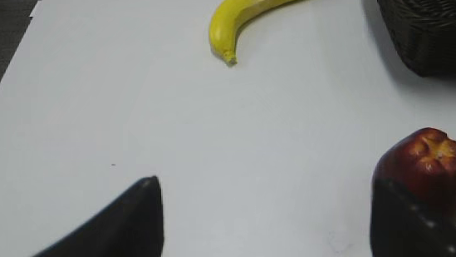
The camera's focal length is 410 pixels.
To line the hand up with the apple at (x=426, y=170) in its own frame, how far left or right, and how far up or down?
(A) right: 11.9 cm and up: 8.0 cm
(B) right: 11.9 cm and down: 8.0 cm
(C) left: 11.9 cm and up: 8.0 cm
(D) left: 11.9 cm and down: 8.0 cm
B
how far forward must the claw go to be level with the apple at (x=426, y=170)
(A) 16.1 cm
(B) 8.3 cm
A
